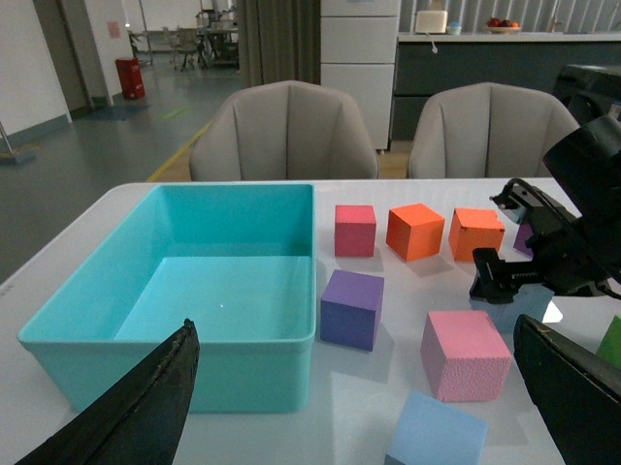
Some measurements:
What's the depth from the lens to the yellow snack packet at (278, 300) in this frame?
I can't see the yellow snack packet here.
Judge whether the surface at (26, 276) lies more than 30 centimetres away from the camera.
yes
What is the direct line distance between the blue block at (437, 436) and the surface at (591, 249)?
roughly 19.8 centimetres
